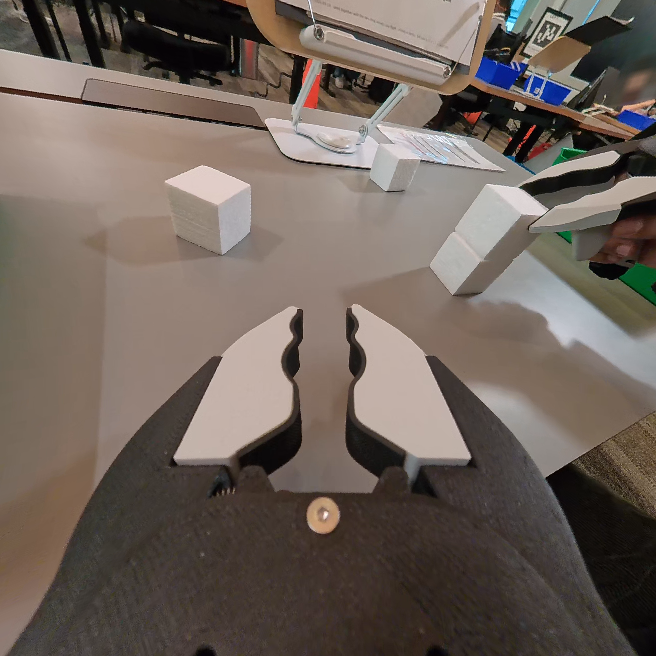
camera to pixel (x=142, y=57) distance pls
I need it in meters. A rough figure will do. ~2.72 m
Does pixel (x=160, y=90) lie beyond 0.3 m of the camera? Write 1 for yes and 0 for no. 1
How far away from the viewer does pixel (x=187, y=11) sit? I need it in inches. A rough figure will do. ~48 in
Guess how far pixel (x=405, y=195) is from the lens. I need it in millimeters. ~442 mm
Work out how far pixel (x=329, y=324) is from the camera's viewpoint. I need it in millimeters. ~233 mm
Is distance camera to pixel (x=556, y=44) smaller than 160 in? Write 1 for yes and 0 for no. 1
